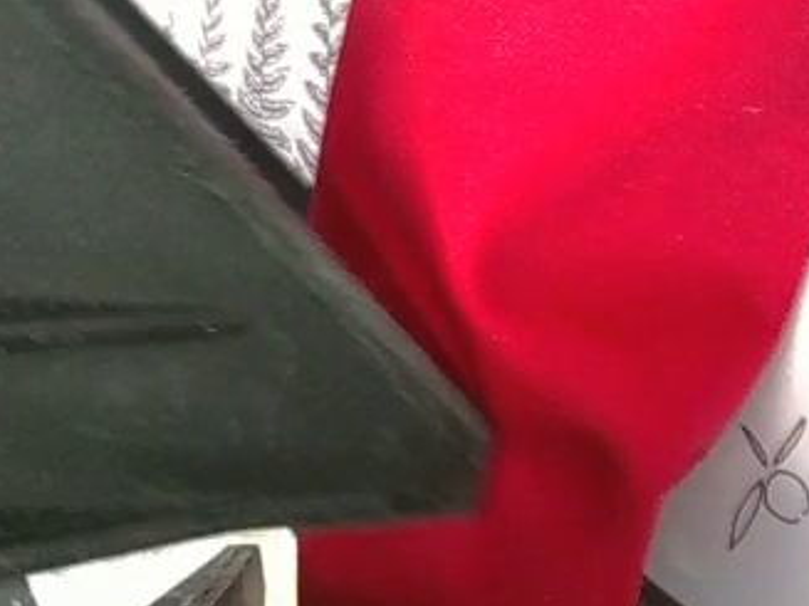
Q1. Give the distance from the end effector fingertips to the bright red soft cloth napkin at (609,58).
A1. It's 0.079 m.

